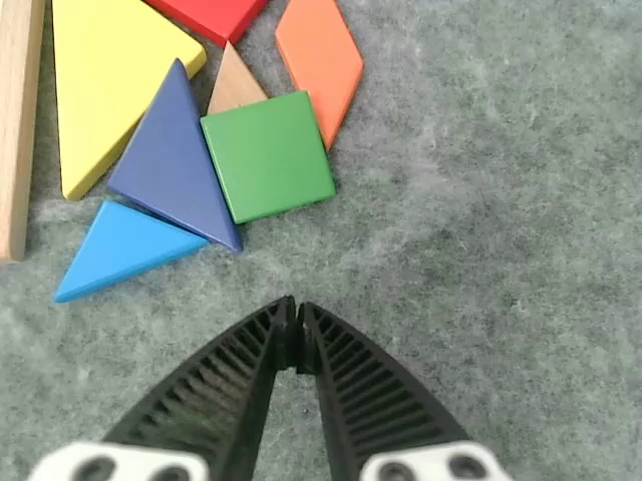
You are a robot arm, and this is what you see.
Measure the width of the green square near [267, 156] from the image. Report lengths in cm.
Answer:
3.5
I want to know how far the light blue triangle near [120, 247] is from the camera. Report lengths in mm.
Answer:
138
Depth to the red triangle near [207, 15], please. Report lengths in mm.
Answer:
163
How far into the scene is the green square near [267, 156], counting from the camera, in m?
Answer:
0.147
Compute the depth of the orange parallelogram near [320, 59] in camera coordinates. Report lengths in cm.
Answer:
15.8
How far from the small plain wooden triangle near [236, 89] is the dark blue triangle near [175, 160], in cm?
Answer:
3.3
